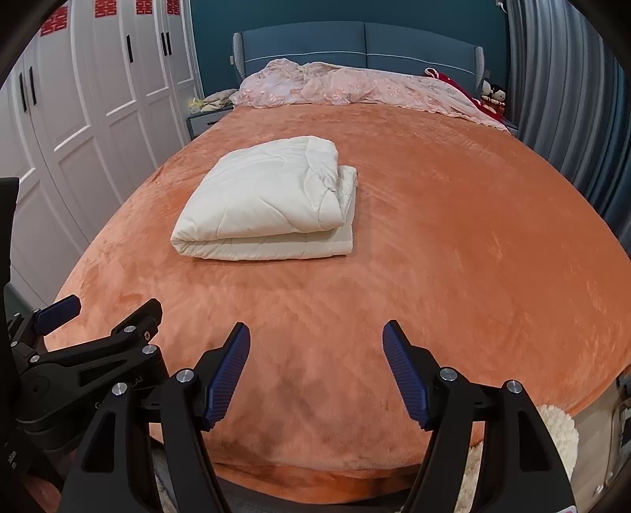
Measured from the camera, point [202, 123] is 152.6 cm away.
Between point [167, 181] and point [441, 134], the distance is 98.3 cm.
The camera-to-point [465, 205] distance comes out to 42.6 cm.
